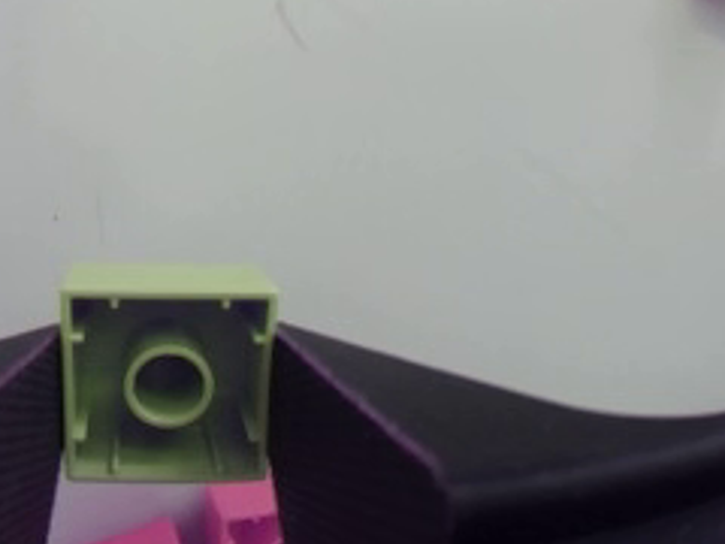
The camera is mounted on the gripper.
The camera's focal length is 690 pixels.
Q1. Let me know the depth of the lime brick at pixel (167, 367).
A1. Looks like 9.7 cm.

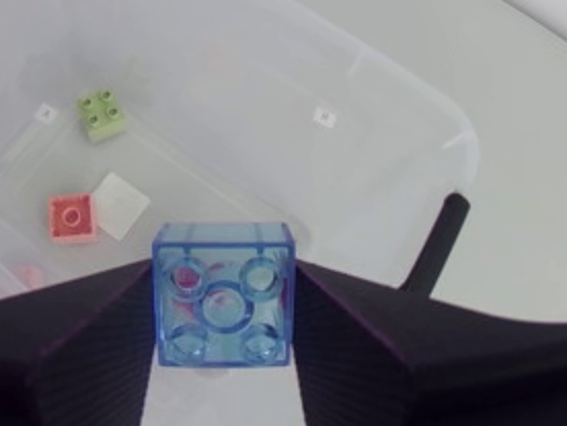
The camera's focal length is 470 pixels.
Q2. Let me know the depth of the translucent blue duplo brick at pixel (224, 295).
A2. Looks like 10.0 cm.

